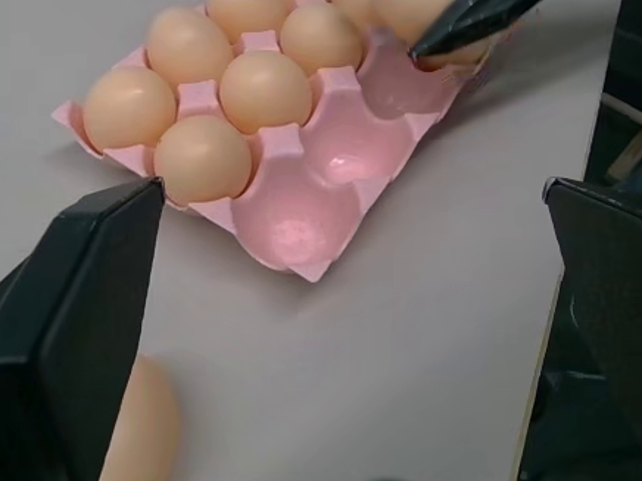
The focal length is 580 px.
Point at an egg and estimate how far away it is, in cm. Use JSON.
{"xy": [265, 90], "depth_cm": 24.0}
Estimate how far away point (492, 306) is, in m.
0.224
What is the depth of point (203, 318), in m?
0.214
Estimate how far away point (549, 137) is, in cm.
29.0
